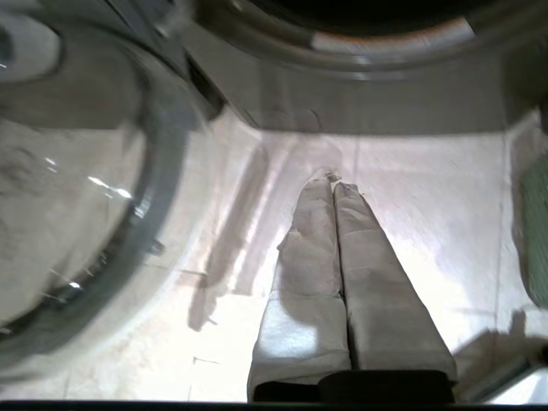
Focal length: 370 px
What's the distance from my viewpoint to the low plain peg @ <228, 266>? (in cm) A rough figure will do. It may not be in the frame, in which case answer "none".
none
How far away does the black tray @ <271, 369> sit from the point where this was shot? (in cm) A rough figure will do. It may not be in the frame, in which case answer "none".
none
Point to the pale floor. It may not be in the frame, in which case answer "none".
<434, 228>
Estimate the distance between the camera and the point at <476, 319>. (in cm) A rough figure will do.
around 75 cm
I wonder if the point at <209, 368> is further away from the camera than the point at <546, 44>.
yes
